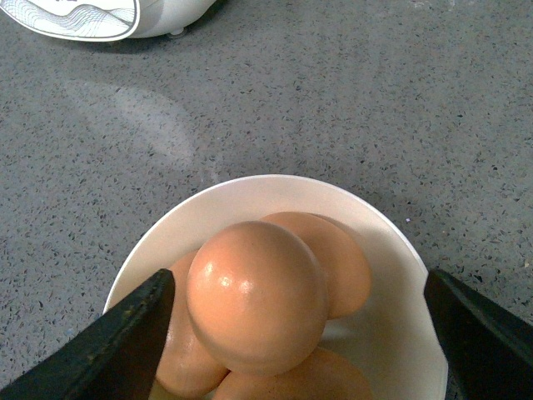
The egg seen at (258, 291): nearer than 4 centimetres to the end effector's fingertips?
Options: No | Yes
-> Yes
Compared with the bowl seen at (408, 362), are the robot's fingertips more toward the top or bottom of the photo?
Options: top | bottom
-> top
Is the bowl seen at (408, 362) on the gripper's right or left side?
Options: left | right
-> right
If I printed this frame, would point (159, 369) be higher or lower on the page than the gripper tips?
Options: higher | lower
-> lower
